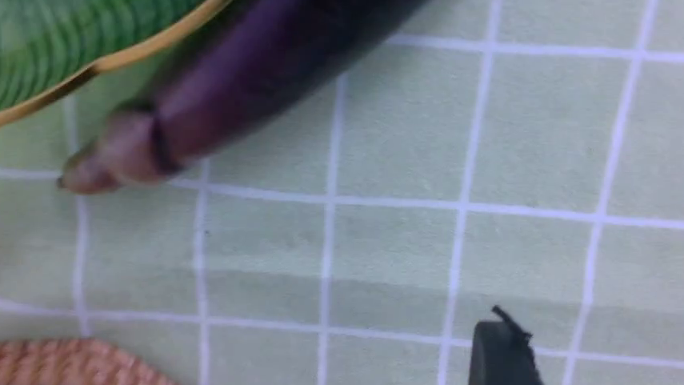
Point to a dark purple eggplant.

(x=305, y=15)

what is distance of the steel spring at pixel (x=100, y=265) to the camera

I can't see the steel spring here.

